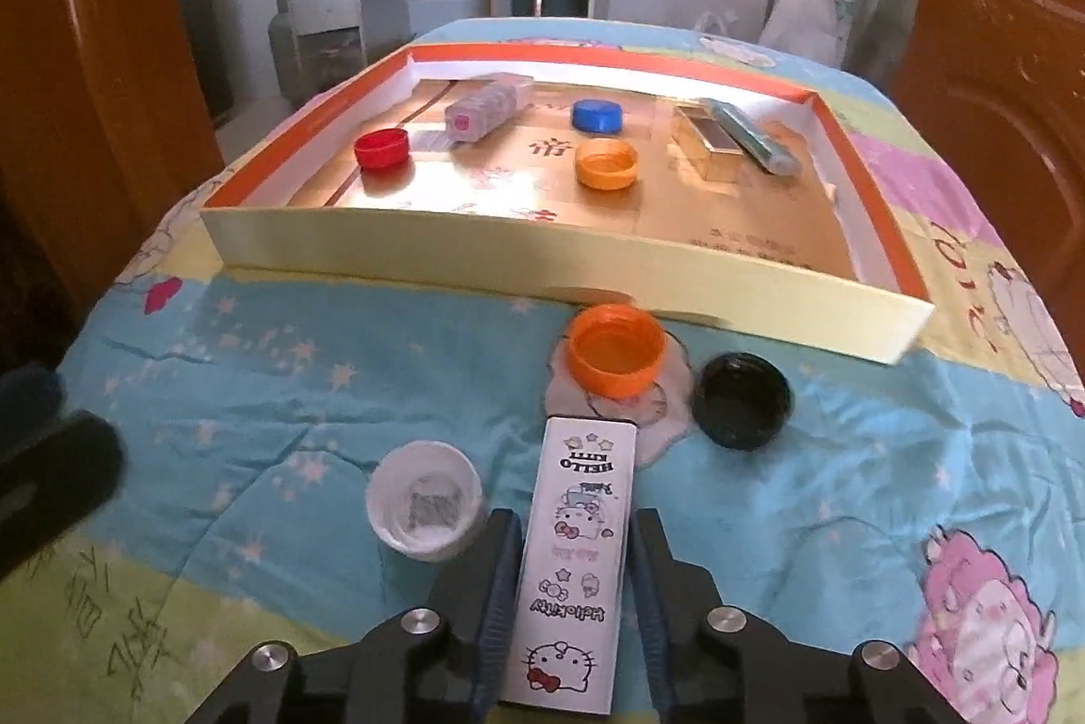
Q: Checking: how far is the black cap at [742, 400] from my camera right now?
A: 0.148 metres.
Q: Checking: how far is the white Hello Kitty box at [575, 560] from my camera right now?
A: 0.114 metres.
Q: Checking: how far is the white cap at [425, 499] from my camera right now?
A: 0.127 metres.
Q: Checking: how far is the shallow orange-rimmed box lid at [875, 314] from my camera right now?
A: 0.154 metres.
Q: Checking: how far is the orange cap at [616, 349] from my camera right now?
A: 0.160 metres.
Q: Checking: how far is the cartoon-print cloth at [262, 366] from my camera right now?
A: 0.156 metres.
